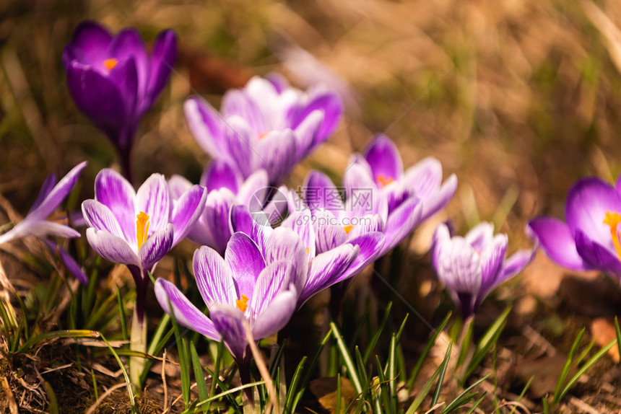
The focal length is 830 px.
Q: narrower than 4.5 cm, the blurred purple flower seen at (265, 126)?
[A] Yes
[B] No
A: B
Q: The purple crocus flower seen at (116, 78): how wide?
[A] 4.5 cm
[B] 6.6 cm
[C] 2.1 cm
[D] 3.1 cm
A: A
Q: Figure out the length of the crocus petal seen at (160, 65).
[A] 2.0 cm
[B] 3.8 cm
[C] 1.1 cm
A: B
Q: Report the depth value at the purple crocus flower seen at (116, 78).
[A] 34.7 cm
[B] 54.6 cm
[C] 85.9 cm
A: A
